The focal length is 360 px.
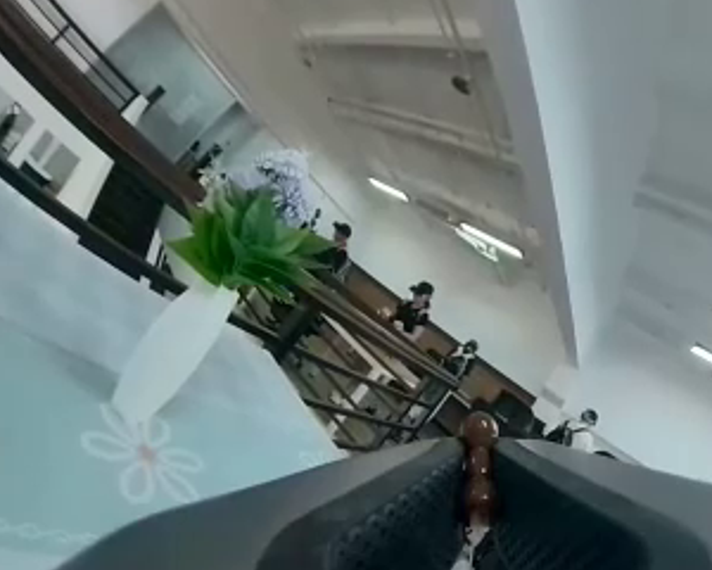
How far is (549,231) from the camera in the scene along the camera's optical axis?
2.19 meters

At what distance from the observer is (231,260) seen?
1.397 ft

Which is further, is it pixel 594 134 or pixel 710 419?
pixel 710 419

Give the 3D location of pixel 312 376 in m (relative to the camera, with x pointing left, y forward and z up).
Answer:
(0.443, 3.603, -0.884)

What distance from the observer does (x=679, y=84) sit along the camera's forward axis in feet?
5.64

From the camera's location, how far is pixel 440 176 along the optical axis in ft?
18.60

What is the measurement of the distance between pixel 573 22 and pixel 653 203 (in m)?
2.35

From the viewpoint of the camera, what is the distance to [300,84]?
5.91m

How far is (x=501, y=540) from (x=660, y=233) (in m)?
4.12

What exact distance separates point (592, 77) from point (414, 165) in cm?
467.2

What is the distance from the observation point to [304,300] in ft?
4.17

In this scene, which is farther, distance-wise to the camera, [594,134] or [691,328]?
[691,328]

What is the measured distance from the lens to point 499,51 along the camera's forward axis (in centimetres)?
128.2

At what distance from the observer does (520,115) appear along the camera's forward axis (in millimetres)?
1511

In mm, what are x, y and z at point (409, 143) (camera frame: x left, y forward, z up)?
(-768, 5503, 2257)

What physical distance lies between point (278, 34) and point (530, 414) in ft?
20.49

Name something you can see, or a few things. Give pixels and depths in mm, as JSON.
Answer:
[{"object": "spoon", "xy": [480, 492], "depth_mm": 94}]

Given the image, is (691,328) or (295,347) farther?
(691,328)
